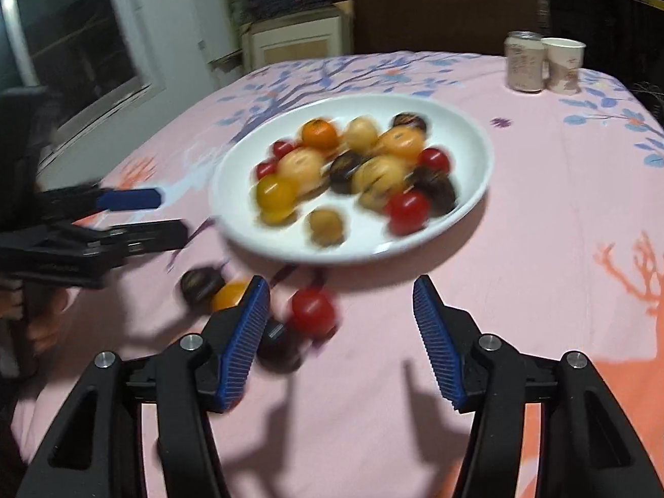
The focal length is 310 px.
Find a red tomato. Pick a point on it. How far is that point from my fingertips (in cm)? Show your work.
Where the fingertips would meet: pixel (345, 289), depth: about 12.9 cm
Red tomato: pixel (409, 208), depth: about 20.8 cm
Forward = object depth - fingertip depth = 20.8 - 12.9 = 7.9 cm
Right of the fingertips: about 4.4 cm
Down from the fingertips: about -3.3 cm
Distance = sqrt(forward^2 + right^2 + down^2) = sqrt(7.9^2 + 4.4^2 + (-3.3)^2) = 9.6 cm
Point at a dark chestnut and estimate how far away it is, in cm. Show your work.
Position in the image: (406, 119)
Edge pixels: (394, 117), (428, 125)
Size in the image = sqrt((428 - 394)^2 + (125 - 117)^2) = 35 px
Physical size: about 3.7 cm
Distance = focal length * physical size / size in the image = 310 * 3.7 / 35 = 32.8 cm
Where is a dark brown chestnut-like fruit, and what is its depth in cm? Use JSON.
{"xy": [429, 180], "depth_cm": 21.9}
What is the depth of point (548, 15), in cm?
87.7
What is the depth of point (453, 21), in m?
1.087
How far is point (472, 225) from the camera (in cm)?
22.9
